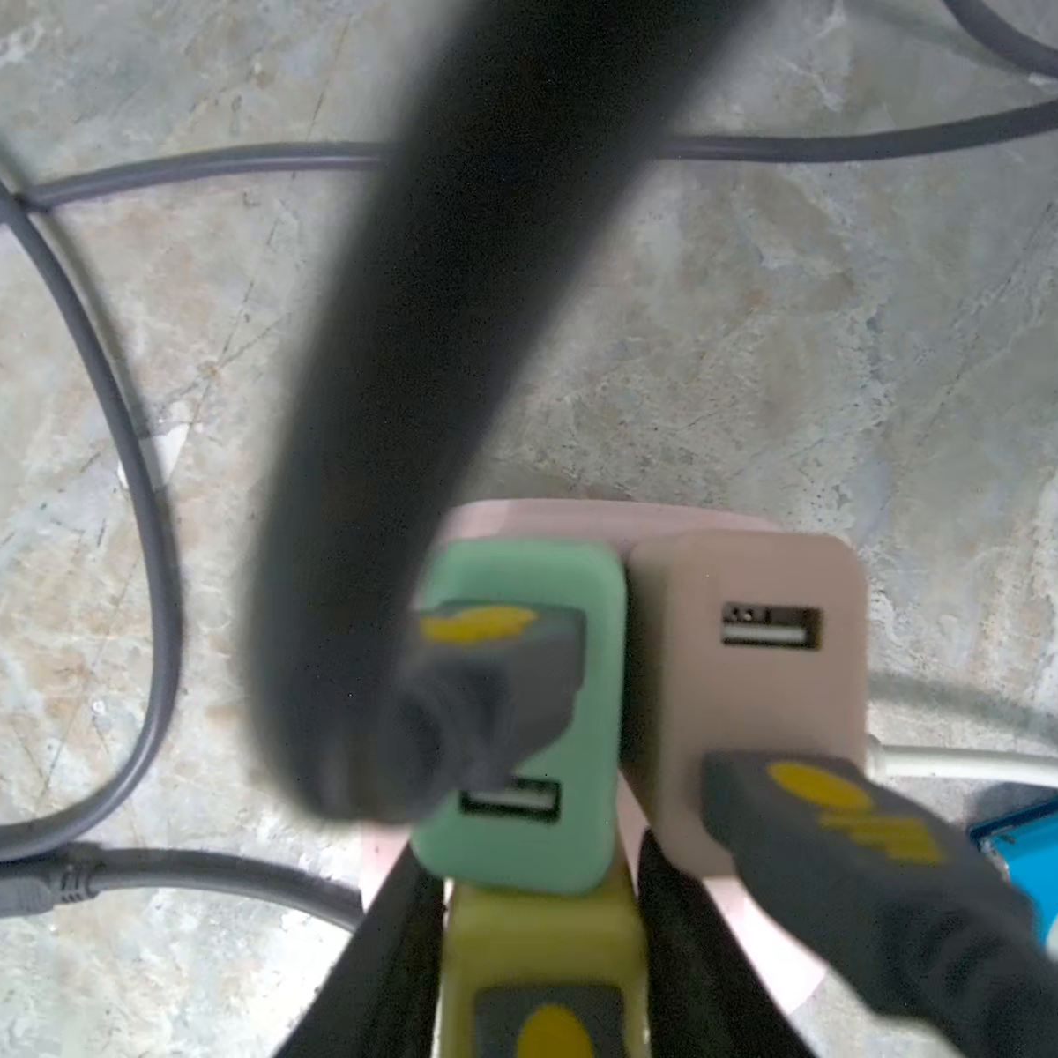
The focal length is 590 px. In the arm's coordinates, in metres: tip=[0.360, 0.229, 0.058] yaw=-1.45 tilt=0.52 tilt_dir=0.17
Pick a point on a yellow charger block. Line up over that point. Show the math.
Yellow charger block: pixel (542, 949)
Going straight down, the gripper lands at: (537, 862)
Error right in the image ≈ 0.000 m
Error up in the image ≈ 0.002 m
Image right, in the arm's axes = (cos(yaw), sin(yaw)) = (cos(-1.45), sin(-1.45)) = (0.121, -0.993)
Image up, in the arm's axes = (-sin(yaw), cos(yaw)) = (0.993, 0.121)
Move = error right · image right + error up · image up = 0.000 · (0.121, -0.993) + 0.002 · (0.993, 0.121) = (0.002, 0.000) m
New position = tip + move = (0.360, 0.229) + (0.002, 0.000) = (0.362, 0.229) m
Length of the move = √(0.002² + 0.000²) = 0.002 m
Lined up already (within 0.02 m)? 0.002 < 0.02, so yes
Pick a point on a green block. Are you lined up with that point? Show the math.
Green block: pixel (525, 853)
Going straight down, the gripper lands at: (537, 862)
Error right in the image ≈ -0.002 m
Error up in the image ≈ 0.011 m
Image right, in the arm's axes = (cos(yaw), sin(yaw)) = (cos(-1.45), sin(-1.45)) = (0.121, -0.993)
Image up, in the arm's axes = (-sin(yaw), cos(yaw)) = (0.993, 0.121)
Move = error right · image right + error up · image up = -0.002 · (0.121, -0.993) + 0.011 · (0.993, 0.121) = (0.011, 0.003) m
New position = tip + move = (0.360, 0.229) + (0.011, 0.003) = (0.371, 0.232) m
Length of the move = √(0.011² + 0.003²) = 0.011 m
Lined up (within 0.02 m)? 0.011 < 0.02, so yes
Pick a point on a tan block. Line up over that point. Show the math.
Tan block: pixel (749, 698)
Going straight down, the gripper lands at: (537, 862)
Error right in the image ≈ 0.027 m
Error up in the image ≈ 0.029 m
Image right, in the arm's axes = (cos(yaw), sin(yaw)) = (cos(-1.45), sin(-1.45)) = (0.121, -0.993)
Image up, in the arm's axes = (-sin(yaw), cos(yaw)) = (0.993, 0.121)
Move = error right · image right + error up · image up = 0.027 · (0.121, -0.993) + 0.029 · (0.993, 0.121) = (0.032, -0.023) m
New position = tip + move = (0.360, 0.229) + (0.032, -0.023) = (0.392, 0.206) m
Length of the move = √(0.032² + (-0.023)²) = 0.039 m
Lined up already (within 0.02 m)? 0.039 ≥ 0.02, so no
